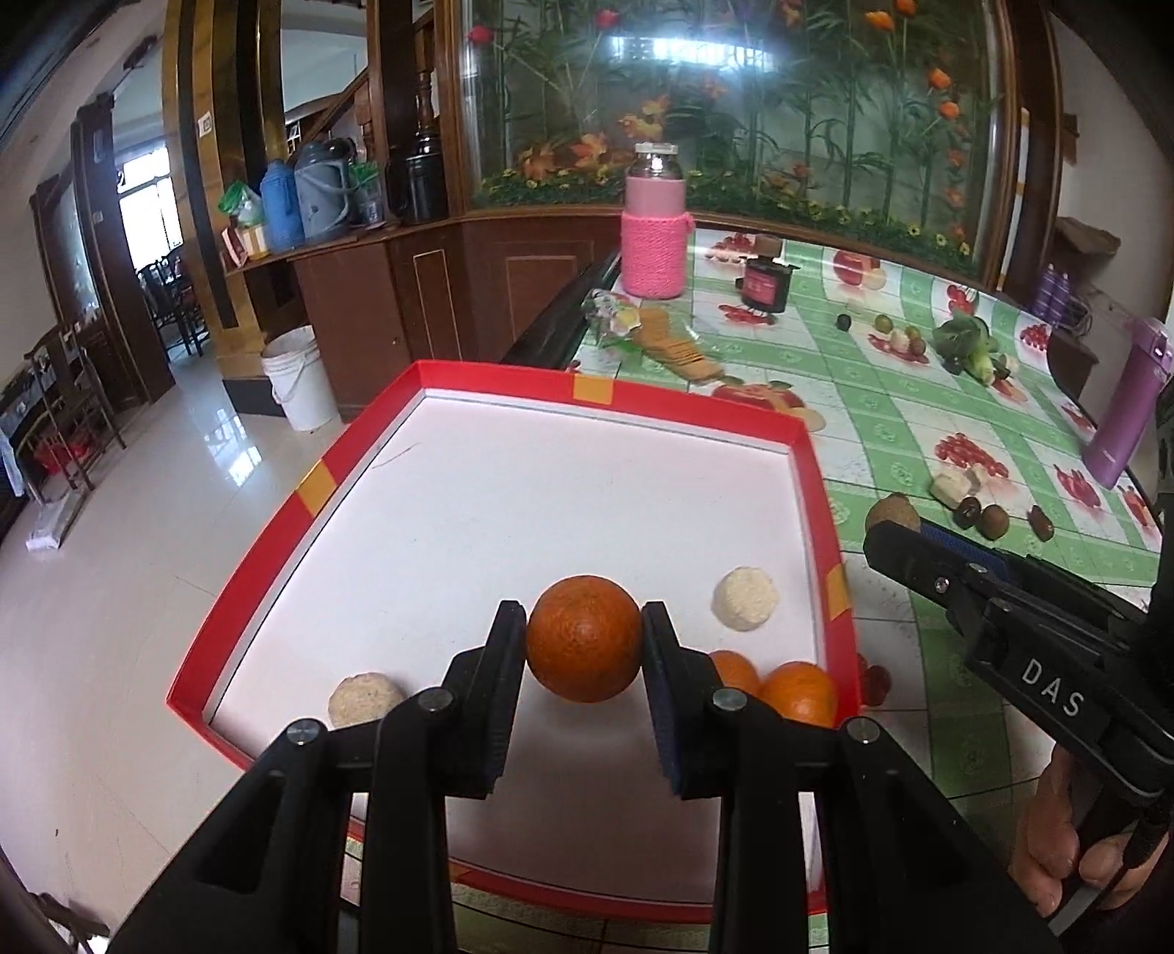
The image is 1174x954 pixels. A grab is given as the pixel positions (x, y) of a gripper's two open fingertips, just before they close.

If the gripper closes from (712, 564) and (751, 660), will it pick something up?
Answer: Yes

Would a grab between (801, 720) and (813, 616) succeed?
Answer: No

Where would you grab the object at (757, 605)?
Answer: [[693, 578], [787, 633]]

